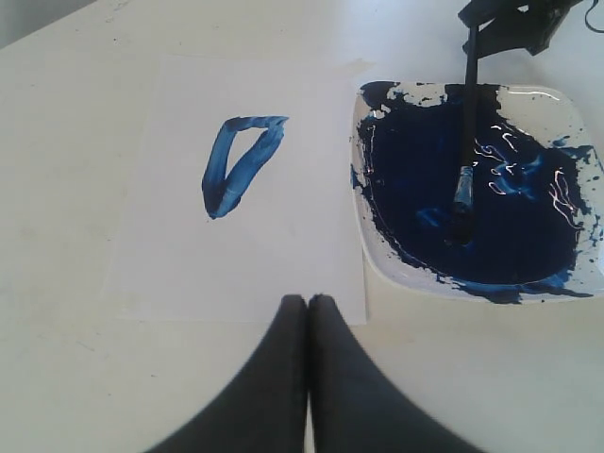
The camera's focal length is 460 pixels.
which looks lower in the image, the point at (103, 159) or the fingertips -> The fingertips.
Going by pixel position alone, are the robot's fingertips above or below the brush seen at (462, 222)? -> Below.
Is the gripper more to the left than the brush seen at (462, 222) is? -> Yes
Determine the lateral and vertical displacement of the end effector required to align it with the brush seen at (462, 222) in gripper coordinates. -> 14.0cm right, then 8.4cm down.
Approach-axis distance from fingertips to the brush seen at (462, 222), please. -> 27.4cm forward.
